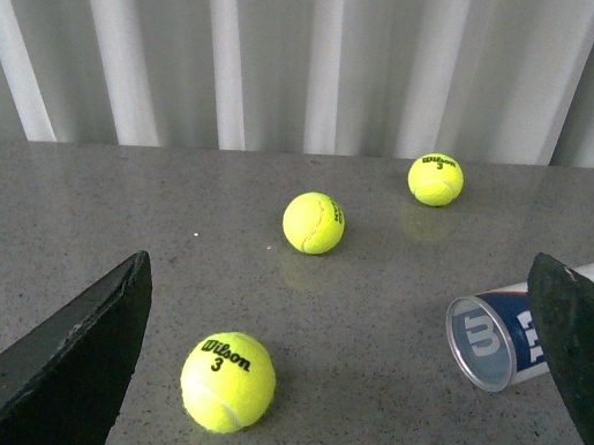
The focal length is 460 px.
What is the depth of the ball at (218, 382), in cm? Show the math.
True size ≈ 6.6 cm
Edges: (181, 382), (275, 382)
Apparent size = 275 - 181 = 94 px
Depth = focal length · true size / apparent size = 460 · 6.6 / 94 = 32.3 cm
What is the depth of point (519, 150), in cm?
70.9
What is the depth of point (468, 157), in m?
0.732
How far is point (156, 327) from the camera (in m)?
0.414
